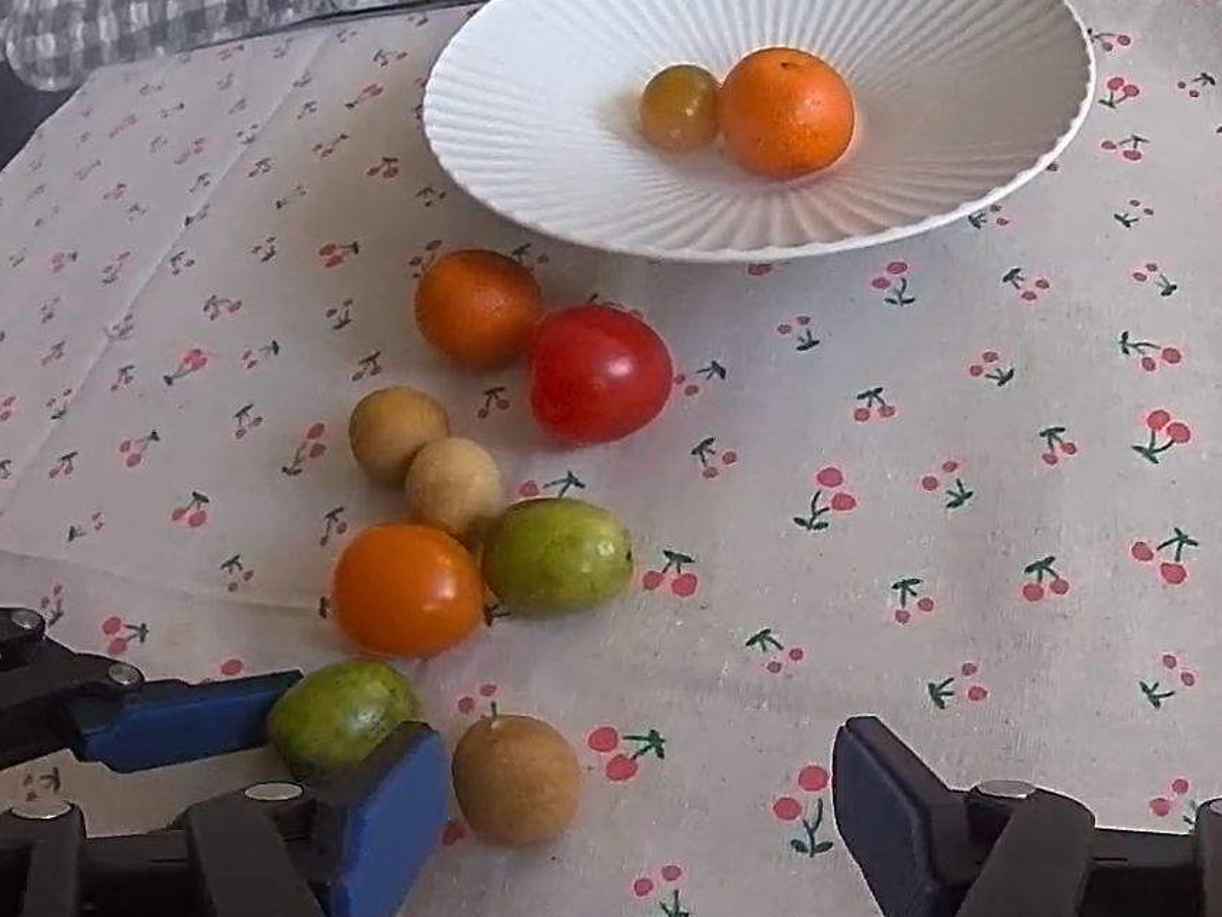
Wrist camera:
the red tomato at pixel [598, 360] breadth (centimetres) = 4
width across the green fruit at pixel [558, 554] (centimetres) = 3
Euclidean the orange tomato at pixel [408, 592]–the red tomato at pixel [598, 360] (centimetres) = 8
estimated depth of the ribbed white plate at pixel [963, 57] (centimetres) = 33
